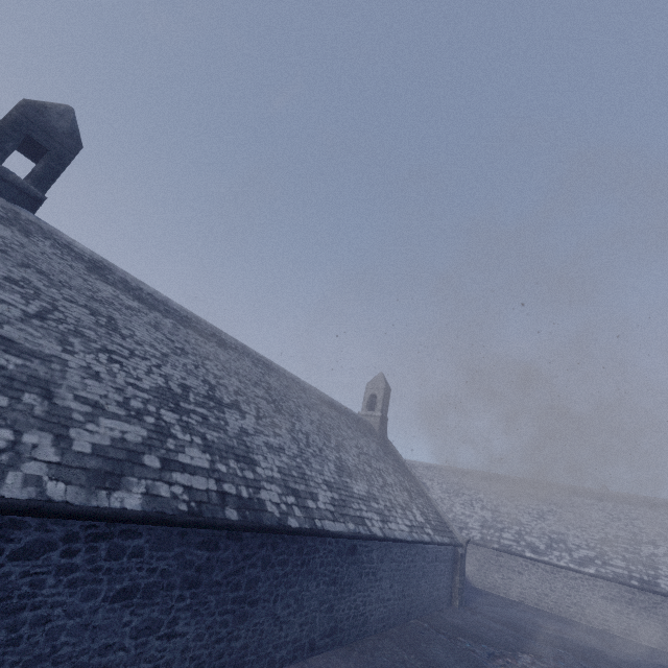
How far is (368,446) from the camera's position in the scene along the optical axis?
63.4 feet

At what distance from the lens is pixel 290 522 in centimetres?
823

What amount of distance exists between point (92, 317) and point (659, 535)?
3589cm

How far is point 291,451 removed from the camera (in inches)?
440

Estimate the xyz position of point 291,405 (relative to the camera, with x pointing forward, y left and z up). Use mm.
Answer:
(14695, 1860, -3146)

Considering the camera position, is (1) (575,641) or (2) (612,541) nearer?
(1) (575,641)

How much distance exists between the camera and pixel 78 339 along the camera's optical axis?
7.48m

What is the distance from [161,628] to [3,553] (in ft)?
9.66

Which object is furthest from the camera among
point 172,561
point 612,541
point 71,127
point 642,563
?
point 612,541

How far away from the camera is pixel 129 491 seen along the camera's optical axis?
5516mm

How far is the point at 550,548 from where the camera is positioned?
24.3 metres

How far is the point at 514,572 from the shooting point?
2416cm

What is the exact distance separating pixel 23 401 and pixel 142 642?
4.34 m

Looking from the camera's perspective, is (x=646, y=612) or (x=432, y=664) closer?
(x=432, y=664)

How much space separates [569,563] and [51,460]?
1201 inches

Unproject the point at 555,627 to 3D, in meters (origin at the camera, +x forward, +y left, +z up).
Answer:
(18.31, -12.16, -16.11)

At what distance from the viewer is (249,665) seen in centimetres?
707

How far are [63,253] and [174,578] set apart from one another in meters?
9.43

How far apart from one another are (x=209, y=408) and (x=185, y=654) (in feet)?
16.5

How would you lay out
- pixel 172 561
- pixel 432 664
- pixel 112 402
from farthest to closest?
1. pixel 432 664
2. pixel 112 402
3. pixel 172 561

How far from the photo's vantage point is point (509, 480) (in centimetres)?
3209

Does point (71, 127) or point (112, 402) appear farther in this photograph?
point (71, 127)

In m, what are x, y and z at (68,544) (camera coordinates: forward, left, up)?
(4.73, 3.76, -2.98)
